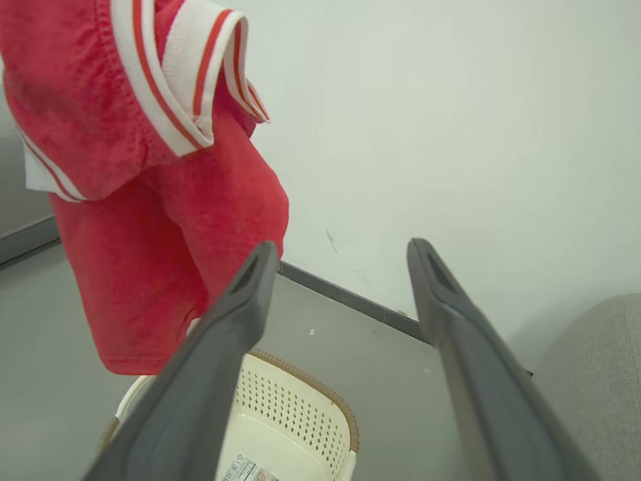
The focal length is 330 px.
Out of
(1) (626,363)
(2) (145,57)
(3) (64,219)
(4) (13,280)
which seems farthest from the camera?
(4) (13,280)

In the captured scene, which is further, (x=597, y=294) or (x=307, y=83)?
(x=307, y=83)

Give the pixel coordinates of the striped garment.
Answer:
(151,167)

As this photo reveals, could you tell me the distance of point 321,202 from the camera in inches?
26.77

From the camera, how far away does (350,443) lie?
0.39m

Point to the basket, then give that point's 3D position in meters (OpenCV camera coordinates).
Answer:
(298,413), at (-0.032, 0.263, 0.499)

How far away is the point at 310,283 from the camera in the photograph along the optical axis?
0.81 metres

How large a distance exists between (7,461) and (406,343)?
718 mm

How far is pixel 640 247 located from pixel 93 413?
2.835ft

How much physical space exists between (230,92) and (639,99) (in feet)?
1.45

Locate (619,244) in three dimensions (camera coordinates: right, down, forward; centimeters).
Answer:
(39.1, 0.5, 41.4)

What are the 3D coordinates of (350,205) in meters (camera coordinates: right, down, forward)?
(0.060, -0.067, 0.640)

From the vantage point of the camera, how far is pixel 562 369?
0.38 m

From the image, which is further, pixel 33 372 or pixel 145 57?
pixel 33 372

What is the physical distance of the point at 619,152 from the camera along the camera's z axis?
373 mm

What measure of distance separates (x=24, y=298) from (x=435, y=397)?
3.055ft

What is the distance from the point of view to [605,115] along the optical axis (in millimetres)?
366

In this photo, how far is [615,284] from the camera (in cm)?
43.8

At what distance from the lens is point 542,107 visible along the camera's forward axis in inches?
15.68
